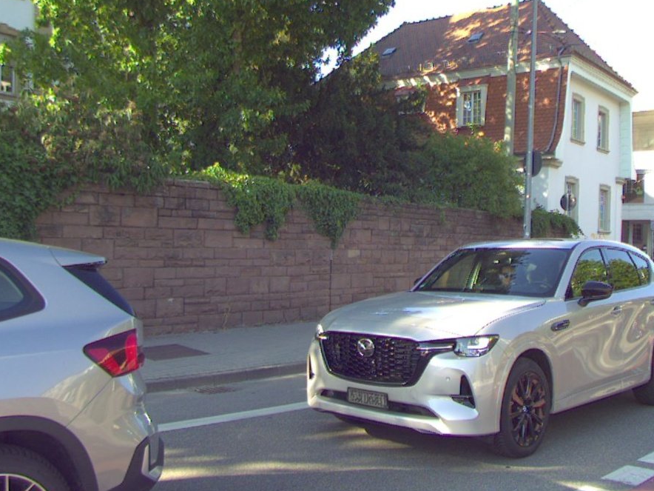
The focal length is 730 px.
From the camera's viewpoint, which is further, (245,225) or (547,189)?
(547,189)

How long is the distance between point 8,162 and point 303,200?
570cm

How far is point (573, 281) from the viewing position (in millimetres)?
6511

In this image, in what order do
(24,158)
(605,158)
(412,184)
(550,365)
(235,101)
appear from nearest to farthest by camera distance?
(550,365) → (24,158) → (235,101) → (412,184) → (605,158)

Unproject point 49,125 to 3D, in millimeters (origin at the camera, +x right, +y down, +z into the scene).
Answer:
(-4076, -1692, 10771)

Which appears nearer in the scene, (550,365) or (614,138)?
(550,365)

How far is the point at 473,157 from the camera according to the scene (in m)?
19.8

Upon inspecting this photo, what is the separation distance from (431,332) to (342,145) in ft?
43.9

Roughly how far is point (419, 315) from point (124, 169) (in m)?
6.48

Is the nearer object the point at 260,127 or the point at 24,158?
the point at 24,158

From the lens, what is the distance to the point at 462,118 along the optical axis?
28120 millimetres

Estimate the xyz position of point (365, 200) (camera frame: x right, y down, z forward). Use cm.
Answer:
(80, -91, 1544)

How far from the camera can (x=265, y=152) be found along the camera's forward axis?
17.4 meters

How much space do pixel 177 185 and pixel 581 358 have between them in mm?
7307

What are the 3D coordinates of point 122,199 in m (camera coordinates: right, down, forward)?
(-3.08, -0.67, 11.01)

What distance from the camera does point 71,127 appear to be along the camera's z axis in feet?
34.8

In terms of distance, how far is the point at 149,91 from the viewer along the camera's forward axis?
14.3 metres

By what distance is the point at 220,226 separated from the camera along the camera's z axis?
40.4ft

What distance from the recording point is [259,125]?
15.7 meters

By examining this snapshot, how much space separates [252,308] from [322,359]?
699 centimetres

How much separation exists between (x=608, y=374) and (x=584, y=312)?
2.34 feet

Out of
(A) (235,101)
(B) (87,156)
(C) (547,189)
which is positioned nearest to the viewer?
(B) (87,156)

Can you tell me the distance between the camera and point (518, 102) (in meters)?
26.7
